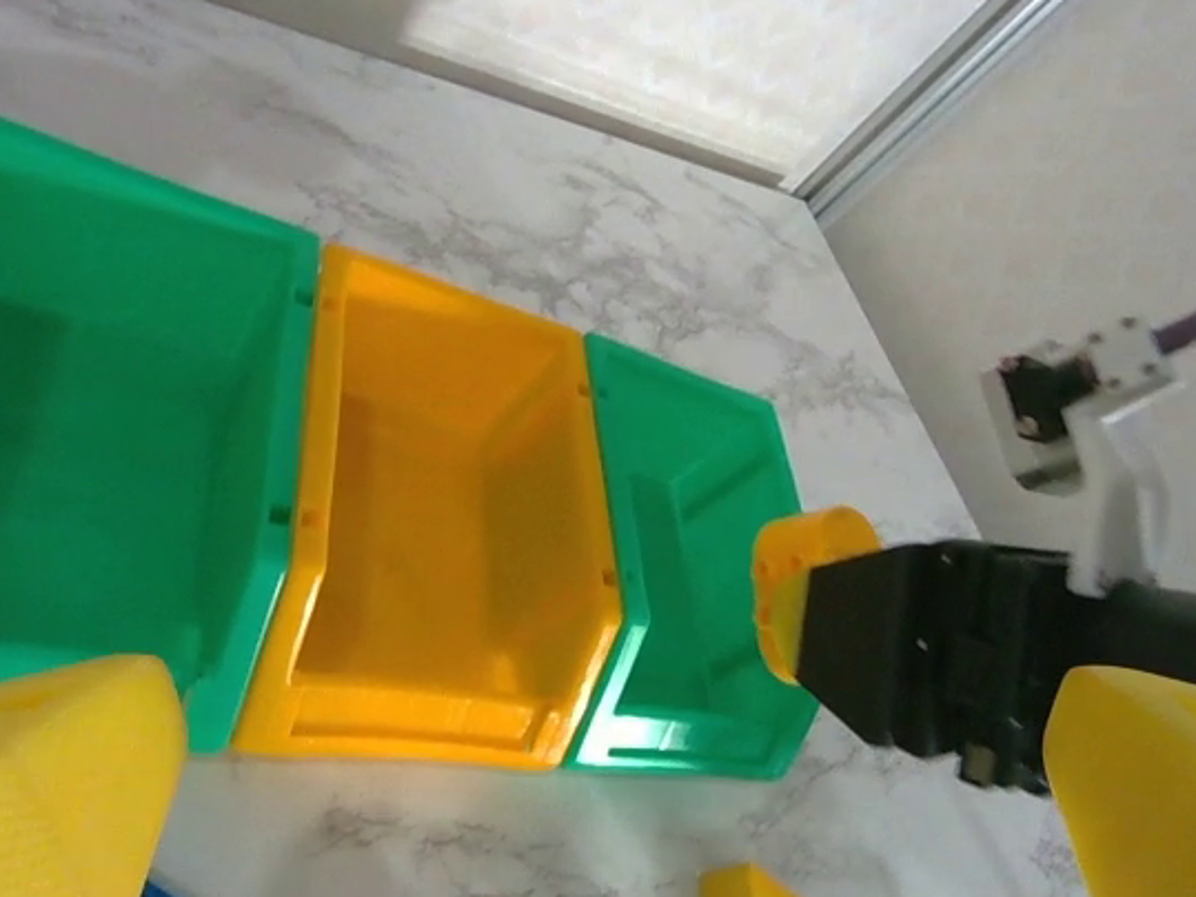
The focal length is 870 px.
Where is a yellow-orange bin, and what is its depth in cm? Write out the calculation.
Pixel: (458, 625)
Edges: (413, 757), (496, 303)
Size in pixels = √((496 - 413)² + (757 - 303)²) = 462 px
True size ≈ 18.2 cm
Distance from the camera = focal length × true size / size in pixels = 870 × 18.2 / 462 = 34.3 cm
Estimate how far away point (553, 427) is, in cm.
37.6
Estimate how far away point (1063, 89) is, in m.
0.71
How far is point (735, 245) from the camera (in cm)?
70.2
